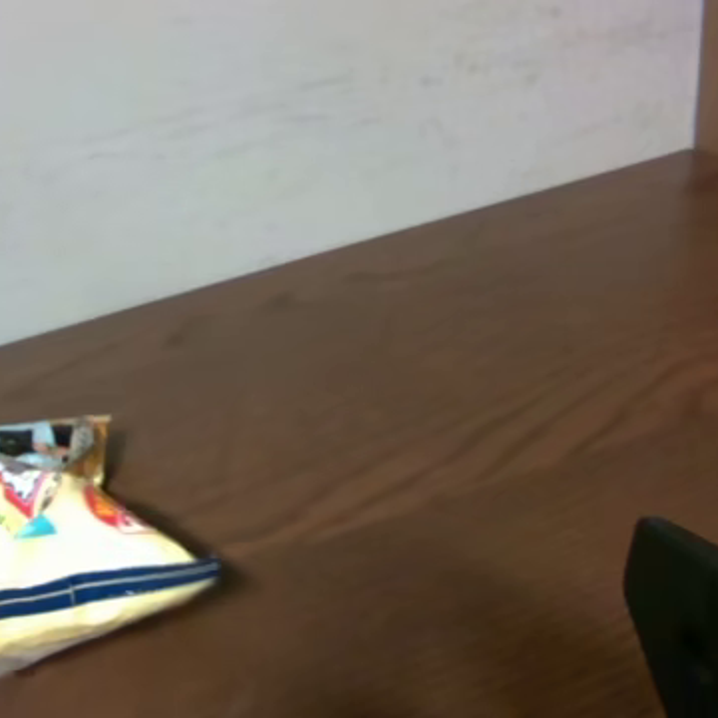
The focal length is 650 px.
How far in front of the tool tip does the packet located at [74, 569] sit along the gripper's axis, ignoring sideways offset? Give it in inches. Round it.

The forward distance from the fingertips along the approach axis to the packet located at [74, 569] is 5 in.

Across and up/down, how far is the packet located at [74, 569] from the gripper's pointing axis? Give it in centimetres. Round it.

The sideways and vertical offset from the gripper's axis to the packet located at [74, 569] is 9 cm left and 12 cm down.

